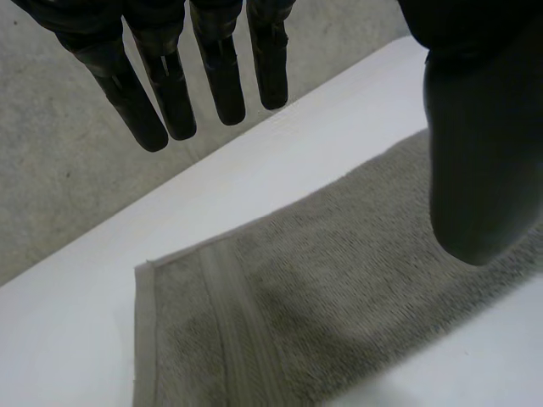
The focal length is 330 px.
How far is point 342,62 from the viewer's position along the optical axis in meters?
0.816

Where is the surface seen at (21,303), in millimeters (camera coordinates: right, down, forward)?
(-351, 136, 462)

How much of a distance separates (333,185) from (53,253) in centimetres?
49.1

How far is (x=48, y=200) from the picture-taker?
1.810ft

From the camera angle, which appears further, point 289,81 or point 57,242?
point 289,81

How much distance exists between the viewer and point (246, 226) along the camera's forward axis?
42.2 centimetres

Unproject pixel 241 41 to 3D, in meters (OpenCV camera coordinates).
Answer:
(-0.062, -0.333, 0.667)

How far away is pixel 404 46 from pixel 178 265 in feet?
2.424

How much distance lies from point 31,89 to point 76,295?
0.326 m

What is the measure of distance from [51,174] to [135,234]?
0.182 metres

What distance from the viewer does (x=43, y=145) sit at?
0.530 meters

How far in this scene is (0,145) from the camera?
0.501 m

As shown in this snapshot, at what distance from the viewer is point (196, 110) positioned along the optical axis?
2.137ft

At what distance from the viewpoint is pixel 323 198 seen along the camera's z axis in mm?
415

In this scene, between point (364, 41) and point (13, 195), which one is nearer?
point (13, 195)

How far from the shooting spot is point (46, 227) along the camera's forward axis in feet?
1.836

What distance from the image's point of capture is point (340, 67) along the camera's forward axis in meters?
0.817

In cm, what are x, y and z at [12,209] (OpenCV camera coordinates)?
(-41.6, 0.6, 52.8)

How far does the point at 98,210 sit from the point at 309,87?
1.722 feet

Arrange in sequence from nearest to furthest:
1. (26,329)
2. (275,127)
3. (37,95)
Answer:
(26,329) → (37,95) → (275,127)

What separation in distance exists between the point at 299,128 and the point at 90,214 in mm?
410

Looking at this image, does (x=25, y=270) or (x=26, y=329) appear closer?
(x=26, y=329)

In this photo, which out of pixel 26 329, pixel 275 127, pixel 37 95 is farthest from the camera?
pixel 275 127
